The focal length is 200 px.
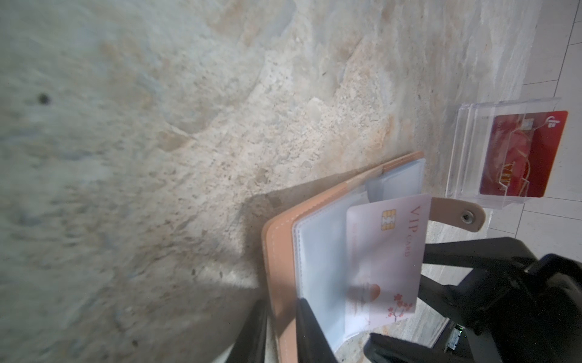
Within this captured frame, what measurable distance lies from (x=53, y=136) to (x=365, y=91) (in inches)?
4.92

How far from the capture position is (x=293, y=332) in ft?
0.312

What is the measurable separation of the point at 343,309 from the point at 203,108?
0.120 meters

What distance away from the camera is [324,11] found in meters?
0.086

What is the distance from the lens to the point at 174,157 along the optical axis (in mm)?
62

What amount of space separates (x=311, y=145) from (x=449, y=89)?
18.4 centimetres

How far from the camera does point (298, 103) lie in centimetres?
8.6

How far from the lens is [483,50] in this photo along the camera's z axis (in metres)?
0.226

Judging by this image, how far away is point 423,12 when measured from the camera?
0.135 meters

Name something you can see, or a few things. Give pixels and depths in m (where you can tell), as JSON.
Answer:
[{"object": "red card", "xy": [523, 153], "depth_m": 0.213}, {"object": "clear box", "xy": [466, 150]}, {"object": "pale card", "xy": [387, 257], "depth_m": 0.118}]

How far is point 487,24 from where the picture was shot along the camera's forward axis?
0.220 metres

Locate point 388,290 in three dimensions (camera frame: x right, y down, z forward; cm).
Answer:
(6.6, 5.8, 12.5)

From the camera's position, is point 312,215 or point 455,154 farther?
point 455,154

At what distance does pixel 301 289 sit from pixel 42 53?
105 millimetres

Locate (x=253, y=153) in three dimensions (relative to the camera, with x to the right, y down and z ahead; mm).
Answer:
(-11, -13, 77)

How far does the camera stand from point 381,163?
0.446 feet

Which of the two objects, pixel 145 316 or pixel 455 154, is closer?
pixel 145 316

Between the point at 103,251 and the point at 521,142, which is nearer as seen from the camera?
the point at 103,251
